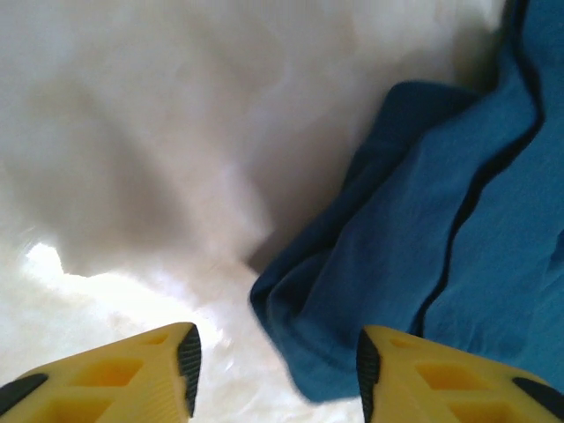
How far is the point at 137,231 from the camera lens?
0.103 meters

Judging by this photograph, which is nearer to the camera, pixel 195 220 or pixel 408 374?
pixel 408 374

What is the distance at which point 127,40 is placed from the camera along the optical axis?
8.3 cm

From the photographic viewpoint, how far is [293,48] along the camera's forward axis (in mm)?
100

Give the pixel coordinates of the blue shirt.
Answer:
(423, 229)

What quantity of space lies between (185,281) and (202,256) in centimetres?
1.0

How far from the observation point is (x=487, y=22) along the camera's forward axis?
12.4 centimetres

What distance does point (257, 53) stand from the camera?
0.316 ft

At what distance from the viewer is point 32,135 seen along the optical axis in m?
0.083

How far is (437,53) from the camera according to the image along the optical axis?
4.74 inches

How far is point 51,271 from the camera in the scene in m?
0.098

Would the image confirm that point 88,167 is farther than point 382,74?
No

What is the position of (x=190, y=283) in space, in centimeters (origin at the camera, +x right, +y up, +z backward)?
(-2.9, -2.3, -11.8)

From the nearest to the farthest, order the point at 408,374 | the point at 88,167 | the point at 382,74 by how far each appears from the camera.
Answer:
the point at 408,374
the point at 88,167
the point at 382,74

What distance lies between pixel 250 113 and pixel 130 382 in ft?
0.246

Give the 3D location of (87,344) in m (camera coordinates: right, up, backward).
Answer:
(-0.062, -0.042, -0.112)

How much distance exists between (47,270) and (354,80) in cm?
10.9

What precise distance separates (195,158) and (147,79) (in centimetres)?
2.4
